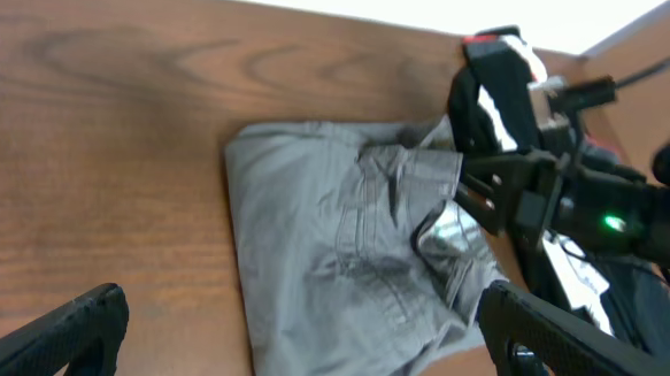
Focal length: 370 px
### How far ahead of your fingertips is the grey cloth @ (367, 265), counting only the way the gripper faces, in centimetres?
Approximately 19.6 centimetres.

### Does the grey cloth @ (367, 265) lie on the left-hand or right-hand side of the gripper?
I'd say right.

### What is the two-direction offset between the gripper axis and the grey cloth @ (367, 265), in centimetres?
Move 5.6 centimetres to the right and 15.5 centimetres down.

